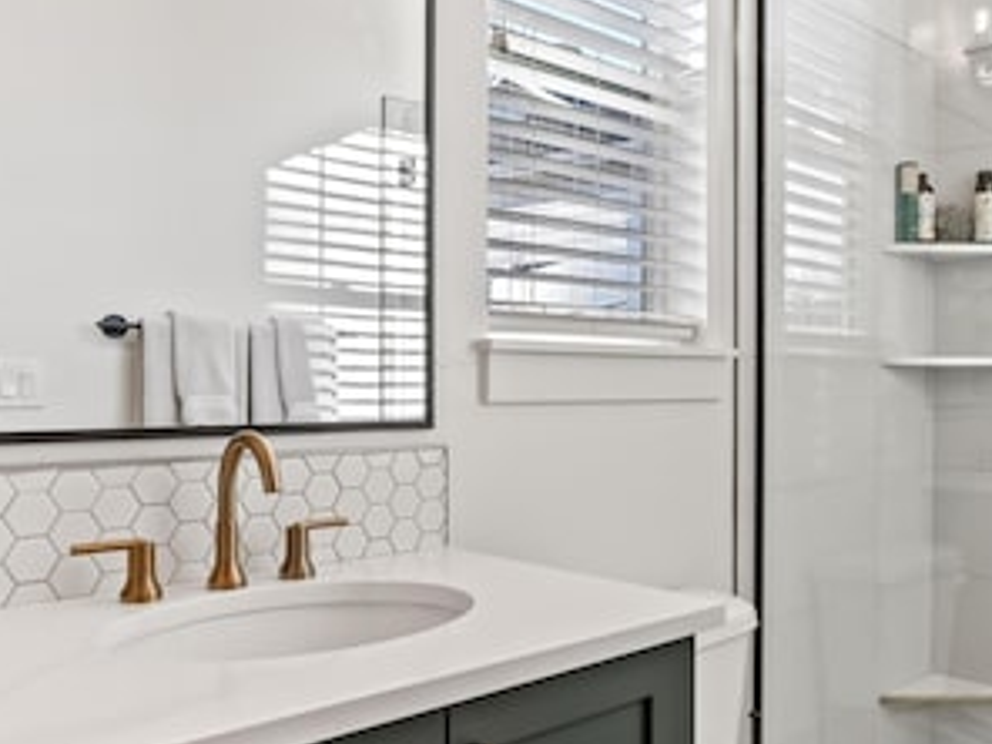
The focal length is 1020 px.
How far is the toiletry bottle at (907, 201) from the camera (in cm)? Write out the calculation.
Opposite edges: (908, 160), (904, 243)
Actual span ≈ 20.4 cm
Apparent span = √((908 - 904)² + (243 - 160)²) = 83 px
Distance from the camera = focal length × actual span / apparent span = 1020 × 20.4 / 83 = 250.7 cm
